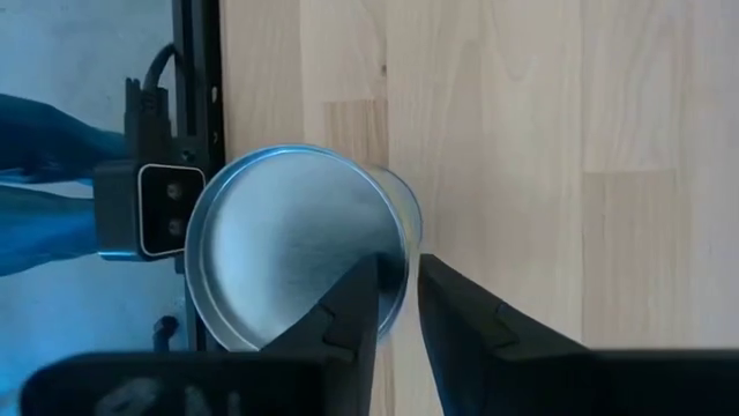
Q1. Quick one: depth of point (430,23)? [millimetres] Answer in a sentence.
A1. The z-distance from the camera to point (430,23) is 184 millimetres.

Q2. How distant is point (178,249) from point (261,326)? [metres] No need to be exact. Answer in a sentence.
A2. distance from point (261,326) to point (178,249) is roughly 0.10 metres

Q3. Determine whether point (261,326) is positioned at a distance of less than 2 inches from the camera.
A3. No

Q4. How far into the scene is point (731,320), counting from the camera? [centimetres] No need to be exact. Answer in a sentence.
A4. The z-distance from the camera to point (731,320) is 17 centimetres.

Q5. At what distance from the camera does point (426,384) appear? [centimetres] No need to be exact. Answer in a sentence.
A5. Measured from the camera, point (426,384) is 20 centimetres away.

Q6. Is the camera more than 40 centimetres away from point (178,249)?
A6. No

